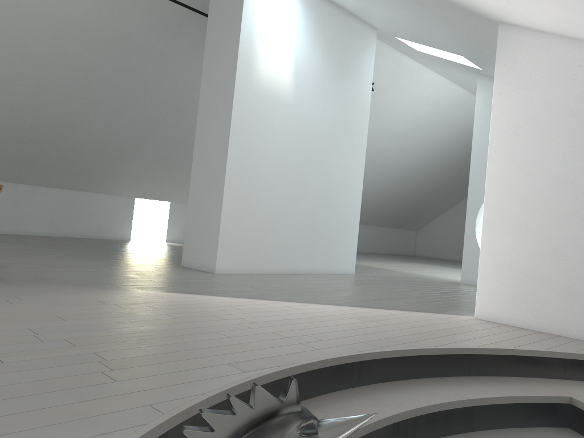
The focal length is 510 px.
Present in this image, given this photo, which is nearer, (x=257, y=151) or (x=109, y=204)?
(x=257, y=151)

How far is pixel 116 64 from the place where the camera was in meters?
7.56

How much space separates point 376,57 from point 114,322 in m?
7.99

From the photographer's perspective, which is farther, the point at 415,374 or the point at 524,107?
the point at 524,107

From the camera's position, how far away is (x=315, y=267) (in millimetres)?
7085

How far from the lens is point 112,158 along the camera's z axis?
9.31 meters

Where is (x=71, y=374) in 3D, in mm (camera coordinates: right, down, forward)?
(-825, 638, 1892)

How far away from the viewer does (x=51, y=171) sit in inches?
356

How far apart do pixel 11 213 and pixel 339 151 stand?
234 inches

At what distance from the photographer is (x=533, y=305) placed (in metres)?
4.03

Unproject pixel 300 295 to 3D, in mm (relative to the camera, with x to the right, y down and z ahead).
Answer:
(83, 853, 4724)

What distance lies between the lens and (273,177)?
6448mm

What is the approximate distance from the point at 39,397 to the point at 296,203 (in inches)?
207

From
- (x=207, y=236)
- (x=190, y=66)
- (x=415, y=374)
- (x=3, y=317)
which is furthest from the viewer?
(x=190, y=66)

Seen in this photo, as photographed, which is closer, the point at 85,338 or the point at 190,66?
the point at 85,338

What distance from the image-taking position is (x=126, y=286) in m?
4.19

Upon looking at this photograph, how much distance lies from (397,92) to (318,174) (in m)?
4.58

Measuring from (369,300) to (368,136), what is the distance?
24.6ft

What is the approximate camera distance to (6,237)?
8.13 metres

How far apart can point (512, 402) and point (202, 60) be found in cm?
684

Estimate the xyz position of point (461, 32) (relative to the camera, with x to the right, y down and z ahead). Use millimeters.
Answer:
(1879, -1895, 5600)

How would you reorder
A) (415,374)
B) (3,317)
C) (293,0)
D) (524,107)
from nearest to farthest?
(3,317) < (415,374) < (524,107) < (293,0)

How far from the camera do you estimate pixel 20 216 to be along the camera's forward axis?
905cm
